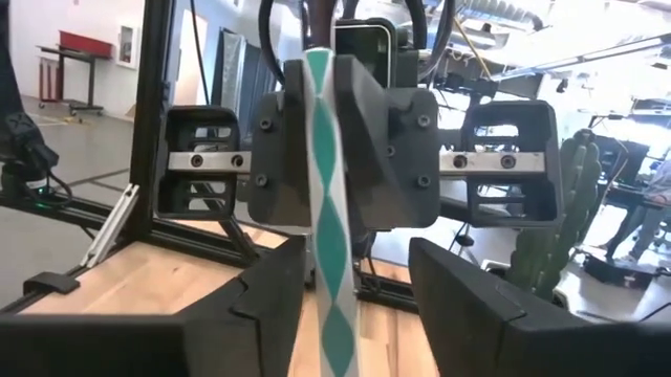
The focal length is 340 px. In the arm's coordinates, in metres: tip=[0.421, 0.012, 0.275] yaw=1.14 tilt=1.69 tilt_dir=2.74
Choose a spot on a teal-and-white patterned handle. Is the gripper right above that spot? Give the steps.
Teal-and-white patterned handle: pixel (327, 242)
Going straight down, the gripper lands at: (365, 247)
Offset right in the picture ≈ -0.013 m
Offset up in the picture ≈ -0.014 m
Picture right, in the arm's axes = (cos(yaw), sin(yaw)) = (cos(1.14), sin(1.14)) = (0.418, 0.909)
Picture up, in the arm's axes = (-sin(yaw), cos(yaw)) = (-0.909, 0.418)
Move = offset right · picture right + offset up · picture up = -0.013 · (0.418, 0.909) + (-0.014) · (-0.909, 0.418) = (0.007, -0.018) m
New position = tip + move = (0.421, 0.012) + (0.007, -0.018) = (0.428, -0.006) m
Length of the move = √(0.007² + (-0.018)²) = 0.019 m
Lined up (within 0.02 m)? 0.019 < 0.02, so yes
